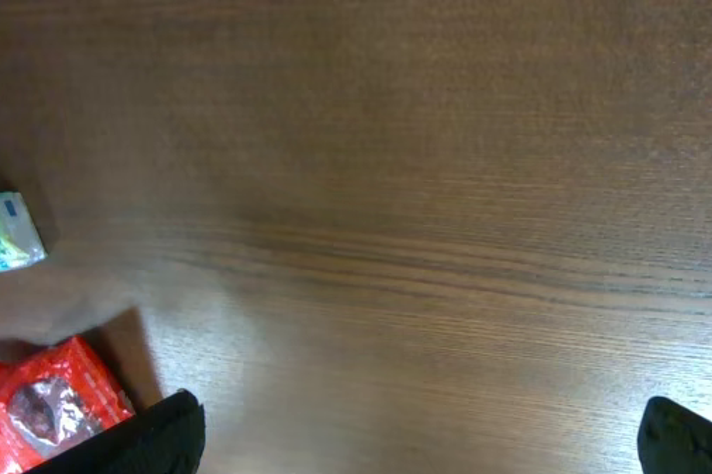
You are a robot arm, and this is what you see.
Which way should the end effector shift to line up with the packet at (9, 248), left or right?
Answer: Left.
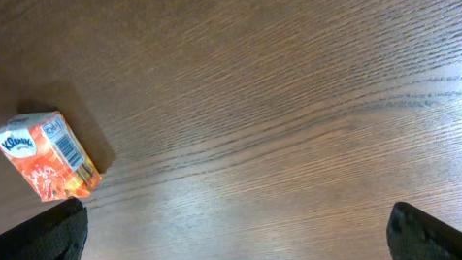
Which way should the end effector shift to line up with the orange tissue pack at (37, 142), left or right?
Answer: Left.
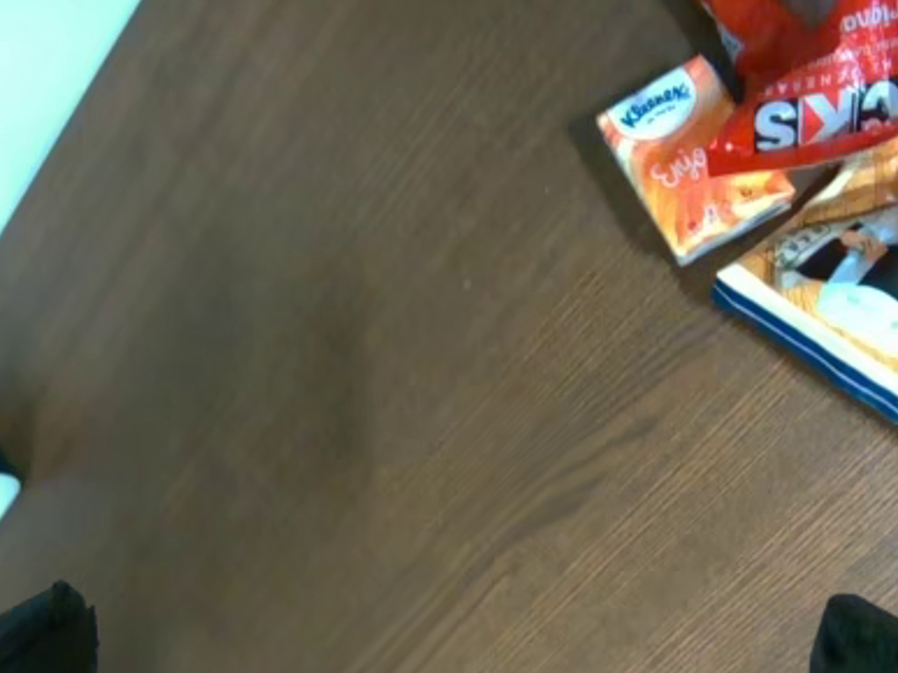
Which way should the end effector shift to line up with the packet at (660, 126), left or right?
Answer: Right.
